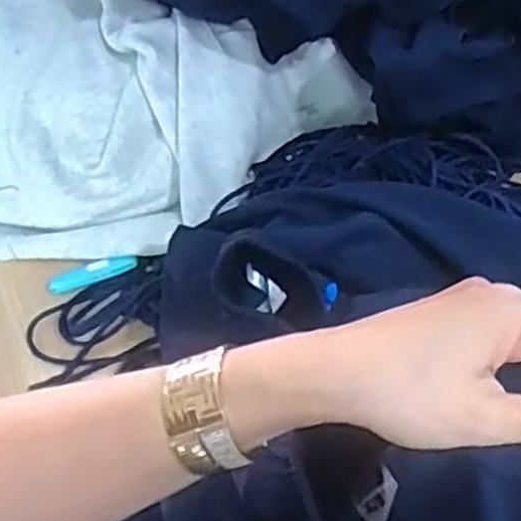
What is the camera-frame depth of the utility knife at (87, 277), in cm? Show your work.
Opposite edges: (49, 292), (134, 256)
True size parallel to the image plane ≈ 7.4 cm
Size in the image = √((134 - 49)² + (292 - 256)²) = 92 px
Focal length ≈ 740 px
Distance = focal length · true size / size in the image = 740 · 7.4 / 92 = 59.5 cm
